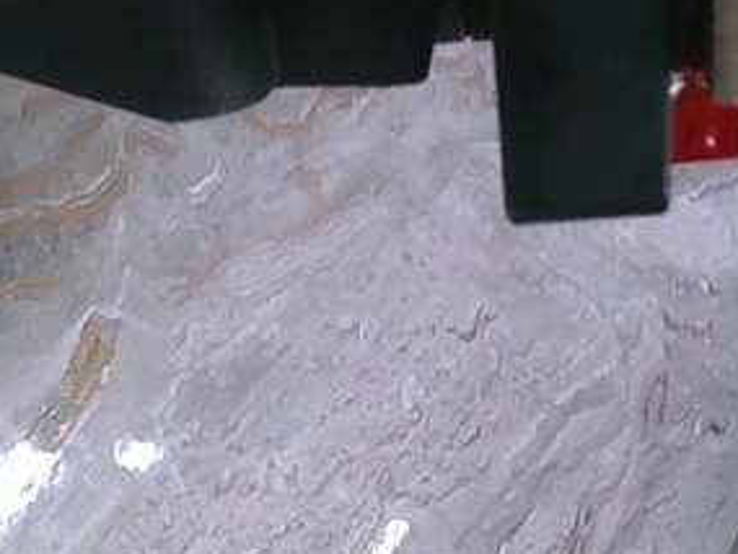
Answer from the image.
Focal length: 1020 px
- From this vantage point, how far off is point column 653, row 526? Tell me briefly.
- I'd say 268 millimetres.
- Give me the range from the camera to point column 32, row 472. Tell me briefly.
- Depth: 129 millimetres.
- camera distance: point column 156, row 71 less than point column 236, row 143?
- yes
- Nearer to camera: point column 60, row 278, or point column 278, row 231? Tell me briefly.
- That would be point column 60, row 278.
